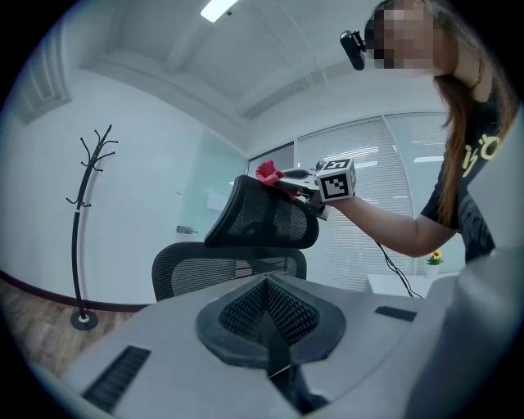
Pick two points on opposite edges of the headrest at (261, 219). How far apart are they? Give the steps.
Real size ≈ 16.4 cm
Edge pixels: (261, 246), (262, 184)
Size in pixels = sqrt((262 - 261)^2 + (246 - 184)^2) = 62 px
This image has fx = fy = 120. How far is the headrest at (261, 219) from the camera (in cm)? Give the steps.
Depth = focal length * real size / size in pixels = 120 * 16.4 / 62 = 31.7 cm
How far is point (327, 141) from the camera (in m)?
1.241
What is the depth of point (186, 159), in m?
1.310
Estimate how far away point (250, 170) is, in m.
2.061
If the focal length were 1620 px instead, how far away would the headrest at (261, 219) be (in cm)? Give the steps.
Depth = focal length * real size / size in pixels = 1620 * 16.4 / 62 = 428.5 cm
